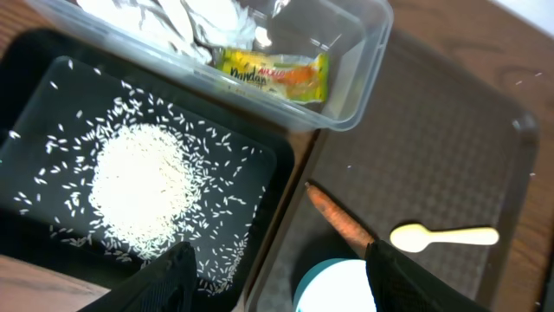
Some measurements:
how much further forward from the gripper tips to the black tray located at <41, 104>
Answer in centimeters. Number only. 19.5
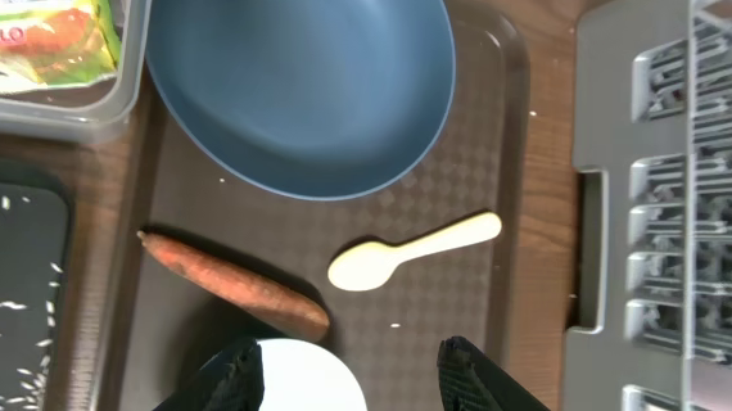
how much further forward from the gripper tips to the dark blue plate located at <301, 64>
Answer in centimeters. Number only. 24.9
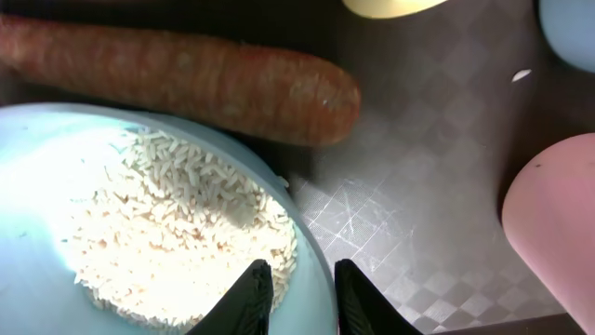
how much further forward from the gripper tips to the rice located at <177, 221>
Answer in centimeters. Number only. 2.3
